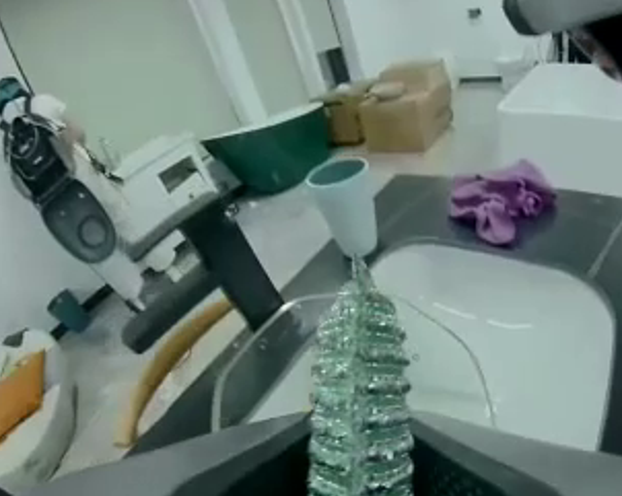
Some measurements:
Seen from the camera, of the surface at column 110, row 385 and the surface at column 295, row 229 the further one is the surface at column 295, row 229.
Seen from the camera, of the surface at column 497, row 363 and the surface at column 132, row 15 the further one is the surface at column 132, row 15.
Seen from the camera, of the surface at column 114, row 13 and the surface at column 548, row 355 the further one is the surface at column 114, row 13.
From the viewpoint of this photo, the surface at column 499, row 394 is 0.2 metres away.
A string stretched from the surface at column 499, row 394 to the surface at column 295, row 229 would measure 2.0 metres.
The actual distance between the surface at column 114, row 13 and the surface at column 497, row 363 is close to 3.3 metres.
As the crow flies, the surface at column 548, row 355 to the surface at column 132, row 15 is 3.3 metres.
